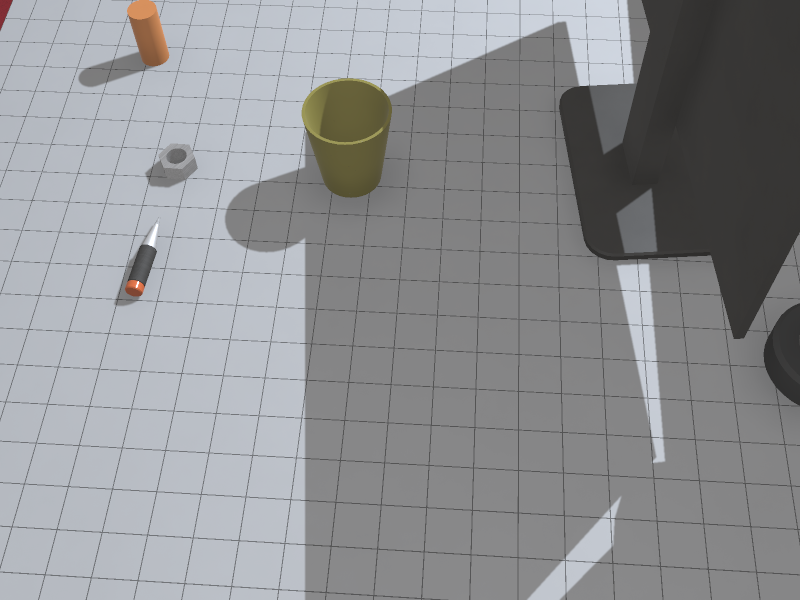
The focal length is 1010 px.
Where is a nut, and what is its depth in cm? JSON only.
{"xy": [175, 155], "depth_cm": 101.0}
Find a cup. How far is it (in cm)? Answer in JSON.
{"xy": [348, 122], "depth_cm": 98.5}
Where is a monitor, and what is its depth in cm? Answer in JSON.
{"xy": [724, 138], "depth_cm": 78.8}
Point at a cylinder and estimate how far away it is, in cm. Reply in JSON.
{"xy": [148, 32], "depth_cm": 105.1}
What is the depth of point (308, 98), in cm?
93.6
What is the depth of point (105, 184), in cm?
100.0
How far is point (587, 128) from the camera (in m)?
1.018
